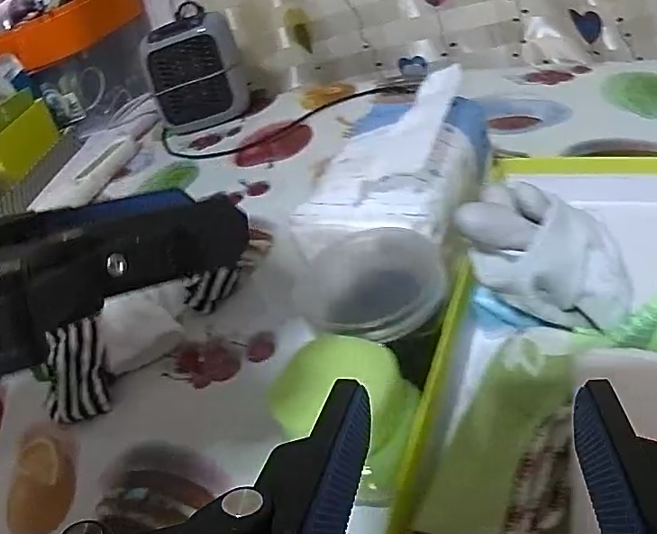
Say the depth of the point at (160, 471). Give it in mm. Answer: Somewhere near 279 mm.
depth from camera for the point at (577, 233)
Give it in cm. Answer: Roughly 20.4 cm from the viewpoint.
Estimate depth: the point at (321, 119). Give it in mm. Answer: About 571 mm from the camera.
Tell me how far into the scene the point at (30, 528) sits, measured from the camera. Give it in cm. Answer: Roughly 27.3 cm.
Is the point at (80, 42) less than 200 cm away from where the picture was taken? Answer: yep
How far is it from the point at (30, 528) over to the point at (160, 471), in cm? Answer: 10.4 cm or so.
